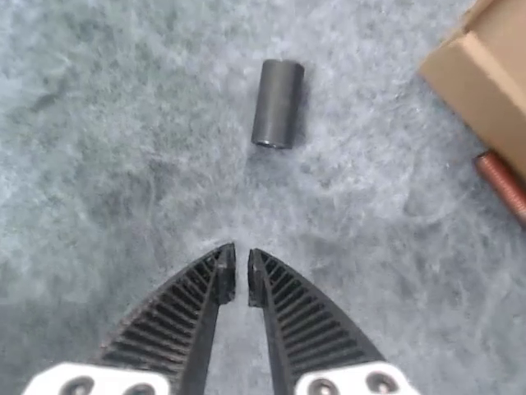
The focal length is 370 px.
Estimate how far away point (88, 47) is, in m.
0.171
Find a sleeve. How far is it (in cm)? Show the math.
Position in the image: (279, 102)
Opposite edges: (272, 148), (285, 60)
Span in the image = √((285 - 272)² + (148 - 60)²) = 89 px
Physical span ≈ 3.7 cm
Distance = focal length × physical span / span in the image = 370 × 3.7 / 89 = 15.4 cm
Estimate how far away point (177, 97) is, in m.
0.171
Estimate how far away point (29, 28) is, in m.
0.172
